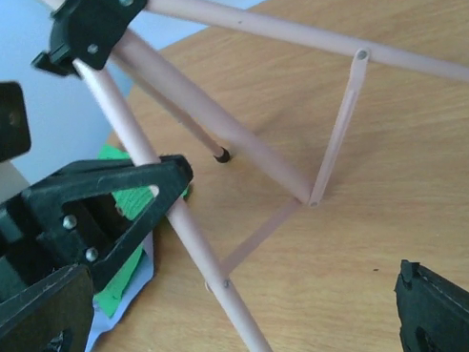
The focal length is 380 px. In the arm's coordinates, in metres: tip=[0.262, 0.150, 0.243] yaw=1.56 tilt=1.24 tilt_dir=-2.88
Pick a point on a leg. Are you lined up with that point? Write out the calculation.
Leg: pixel (98, 81)
Going straight down, the gripper lands: below the image
Gap right in the image ~ -0.080 m
Gap up in the image ~ 0.119 m
Image right, in the arm's axes = (cos(yaw), sin(yaw)) = (cos(1.56), sin(1.56)) = (0.011, 1.000)
Image up, in the arm's axes = (-sin(yaw), cos(yaw)) = (-1.000, 0.011)
Move = gap right * image right + gap up * image up = -0.080 * (0.011, 1.000) + 0.119 * (-1.000, 0.011) = (-0.120, -0.079) m
New position = tip + move = (0.262, 0.150) + (-0.120, -0.079) = (0.142, 0.071) m
Length of the move = sqrt((-0.120)**2 + (-0.079)**2) = 0.144 m
Lined up (within 0.02 m)? 0.144 >= 0.02, so no
